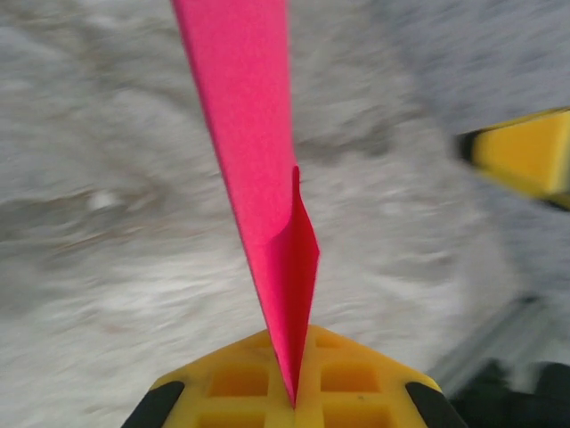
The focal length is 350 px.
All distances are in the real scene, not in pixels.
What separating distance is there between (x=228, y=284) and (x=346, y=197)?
0.206 metres

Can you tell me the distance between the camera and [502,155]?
16.6 cm

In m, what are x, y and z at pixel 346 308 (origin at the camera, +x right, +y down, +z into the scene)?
(0.065, 0.106, 0.397)

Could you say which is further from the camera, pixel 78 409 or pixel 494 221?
pixel 494 221

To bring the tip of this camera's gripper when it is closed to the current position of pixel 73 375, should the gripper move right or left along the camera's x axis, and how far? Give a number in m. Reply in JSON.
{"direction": "left", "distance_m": 0.160}

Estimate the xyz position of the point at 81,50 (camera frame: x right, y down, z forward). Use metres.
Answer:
(-0.217, -0.171, 0.360)

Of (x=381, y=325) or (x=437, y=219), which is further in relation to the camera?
(x=437, y=219)

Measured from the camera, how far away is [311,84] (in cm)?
52.4

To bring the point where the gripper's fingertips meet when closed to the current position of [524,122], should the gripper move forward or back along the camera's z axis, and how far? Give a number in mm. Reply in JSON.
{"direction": "forward", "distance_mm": 65}

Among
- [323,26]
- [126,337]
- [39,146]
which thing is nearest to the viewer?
[126,337]

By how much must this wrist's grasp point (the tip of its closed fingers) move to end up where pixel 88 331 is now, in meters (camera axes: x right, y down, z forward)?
(-0.158, 0.056, 0.176)

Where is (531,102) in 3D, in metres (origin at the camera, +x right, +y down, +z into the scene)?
(0.400, -0.184, 0.572)

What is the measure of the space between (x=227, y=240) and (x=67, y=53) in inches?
9.83

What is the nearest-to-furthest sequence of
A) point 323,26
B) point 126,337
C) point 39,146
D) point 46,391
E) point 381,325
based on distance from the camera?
1. point 46,391
2. point 126,337
3. point 39,146
4. point 381,325
5. point 323,26

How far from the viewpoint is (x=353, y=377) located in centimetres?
7.0

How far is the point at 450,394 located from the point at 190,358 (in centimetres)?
32.2

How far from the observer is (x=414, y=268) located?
477mm

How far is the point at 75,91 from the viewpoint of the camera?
1.116 feet

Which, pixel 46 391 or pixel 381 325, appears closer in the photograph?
pixel 46 391

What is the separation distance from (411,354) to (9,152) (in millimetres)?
458

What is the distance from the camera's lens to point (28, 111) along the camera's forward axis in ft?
1.023

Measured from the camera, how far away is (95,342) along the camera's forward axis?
0.269m

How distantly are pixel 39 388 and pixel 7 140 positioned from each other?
0.202m

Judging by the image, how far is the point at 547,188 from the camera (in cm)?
15.2

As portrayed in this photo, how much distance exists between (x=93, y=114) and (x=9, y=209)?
11.8 cm

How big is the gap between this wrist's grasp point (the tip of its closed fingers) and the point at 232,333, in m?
0.248

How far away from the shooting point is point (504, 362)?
0.491 m
